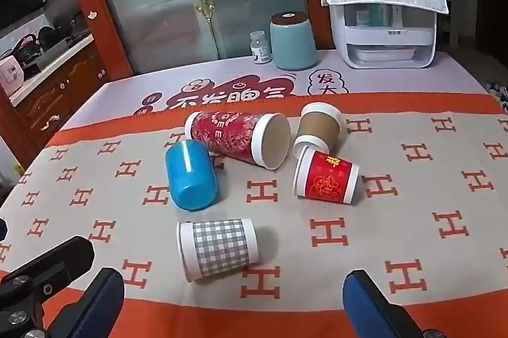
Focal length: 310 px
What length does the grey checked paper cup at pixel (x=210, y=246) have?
8.6 cm

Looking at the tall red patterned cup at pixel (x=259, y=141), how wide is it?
7.1 cm

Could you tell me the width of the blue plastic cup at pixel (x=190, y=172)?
6.9 cm

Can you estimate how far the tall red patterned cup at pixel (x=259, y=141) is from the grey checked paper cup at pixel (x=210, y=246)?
17.3 cm

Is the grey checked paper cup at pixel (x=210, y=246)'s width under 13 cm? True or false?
true

